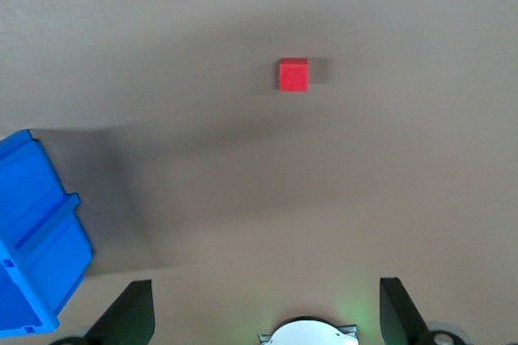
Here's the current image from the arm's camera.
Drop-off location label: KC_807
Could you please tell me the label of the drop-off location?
The drop-off location label is KC_807.

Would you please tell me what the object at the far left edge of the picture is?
A blue plastic bin

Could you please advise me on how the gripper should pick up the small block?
Please centre the open fingers over the block, lower them to either side of it, and close gently on two opposite faces.

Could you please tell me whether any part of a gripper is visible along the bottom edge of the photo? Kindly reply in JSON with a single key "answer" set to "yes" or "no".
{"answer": "yes"}

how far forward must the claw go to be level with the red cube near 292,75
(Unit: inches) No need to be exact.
Around 13 inches

